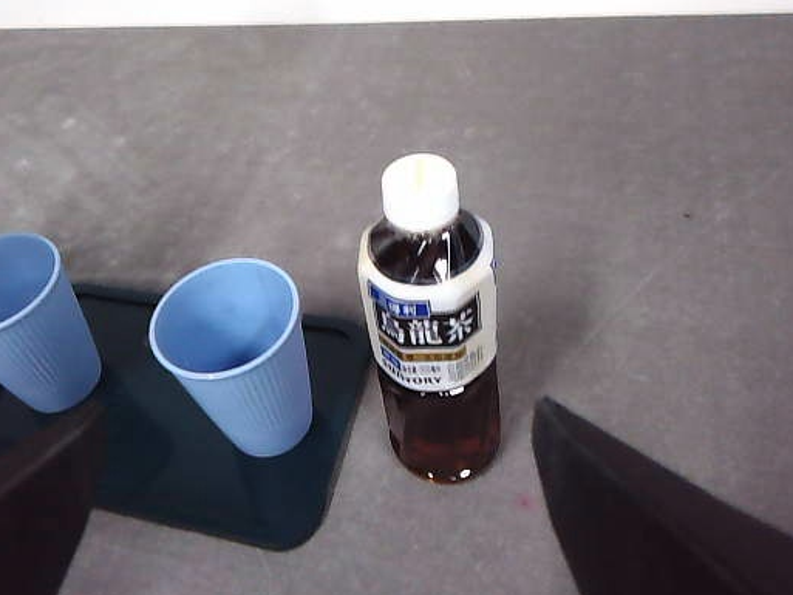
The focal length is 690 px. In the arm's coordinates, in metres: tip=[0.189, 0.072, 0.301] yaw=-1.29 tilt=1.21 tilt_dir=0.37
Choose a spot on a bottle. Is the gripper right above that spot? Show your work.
Bottle: at (424, 258)
Going straight down, the gripper lands: below the image
Offset right in the image: about 0.021 m
Offset up in the image: about 0.139 m
Image right, in the arm's axes = (cos(yaw), sin(yaw)) = (cos(-1.29), sin(-1.29)) = (0.277, -0.961)
Image up, in the arm's axes = (-sin(yaw), cos(yaw)) = (0.961, 0.277)
Move = offset right * image right + offset up * image up = 0.021 * (0.277, -0.961) + 0.139 * (0.961, 0.277) = (0.139, 0.018) m
New position = tip + move = (0.189, 0.072) + (0.139, 0.018) = (0.328, 0.090) m
Length of the move = sqrt(0.139^2 + 0.018^2) = 0.140 m
Lined up (within 0.02 m)? 0.140 >= 0.02, so no
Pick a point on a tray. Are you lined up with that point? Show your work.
Tray: at (173, 473)
Going straight down, the gripper lands: below the image
Offset right in the image: about -0.151 m
Offset up in the image: about 0.155 m
Image right, in the arm's axes = (cos(yaw), sin(yaw)) = (cos(-1.29), sin(-1.29)) = (0.277, -0.961)
Image up, in the arm's axes = (-sin(yaw), cos(yaw)) = (0.961, 0.277)
Move = offset right * image right + offset up * image up = -0.151 * (0.277, -0.961) + 0.155 * (0.961, 0.277) = (0.107, 0.188) m
New position = tip + move = (0.189, 0.072) + (0.107, 0.188) = (0.296, 0.260) m
Length of the move = sqrt(0.107^2 + 0.188^2) = 0.216 m
Lined up (within 0.02 m)? 0.216 >= 0.02, so no
